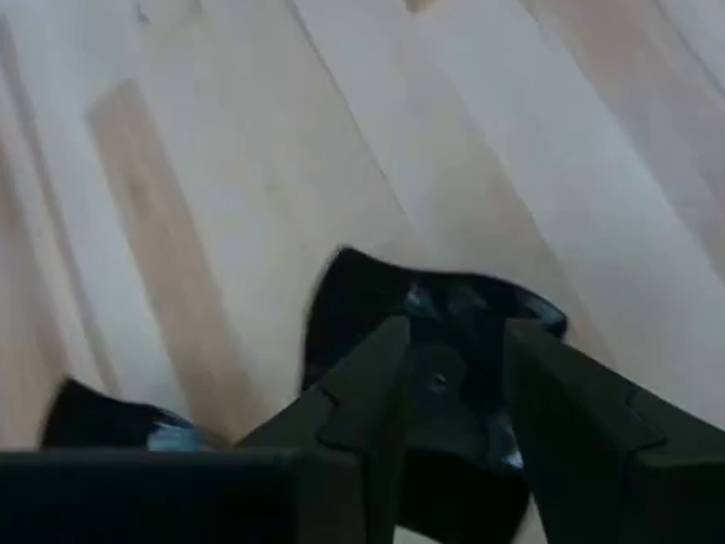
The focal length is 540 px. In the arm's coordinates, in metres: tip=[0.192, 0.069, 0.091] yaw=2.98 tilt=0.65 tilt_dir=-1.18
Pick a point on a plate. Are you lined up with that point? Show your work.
Plate: pixel (373, 303)
Where the gripper would land, going straight down: (530, 339)
Gap right in the image ≈ -0.049 m
Gap up in the image ≈ 0.013 m
Image right, in the arm's axes = (cos(yaw), sin(yaw)) = (cos(2.98), sin(2.98)) = (-0.987, 0.161)
Image up, in the arm's axes = (-sin(yaw), cos(yaw)) = (-0.161, -0.987)
Move = gap right * image right + gap up * image up = -0.049 * (-0.987, 0.161) + 0.013 * (-0.161, -0.987) = (0.046, -0.021) m
Goal = tip + move = (0.192, 0.069) + (0.046, -0.021) = (0.238, 0.048) m
Length of the move = sqrt(0.046^2 + (-0.021)^2) = 0.051 m
Lined up (within 0.02 m)? 0.051 >= 0.02, so no
